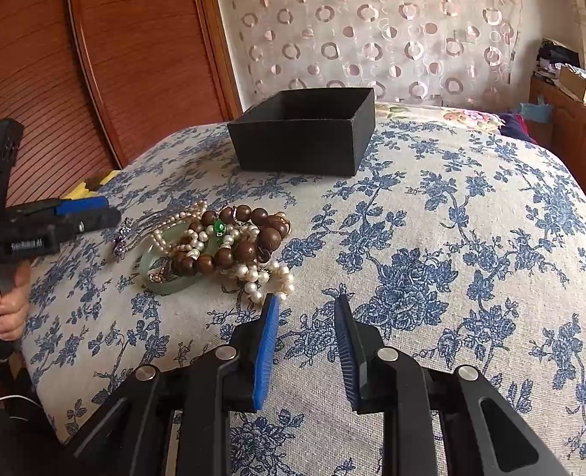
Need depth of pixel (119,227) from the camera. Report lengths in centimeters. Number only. 26.1
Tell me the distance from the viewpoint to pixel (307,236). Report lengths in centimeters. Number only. 19.3
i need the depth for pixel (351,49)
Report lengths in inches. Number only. 63.4
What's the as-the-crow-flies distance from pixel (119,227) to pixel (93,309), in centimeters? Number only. 11.4
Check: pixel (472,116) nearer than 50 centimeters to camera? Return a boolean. False
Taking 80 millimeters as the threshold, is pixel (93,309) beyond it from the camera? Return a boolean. True
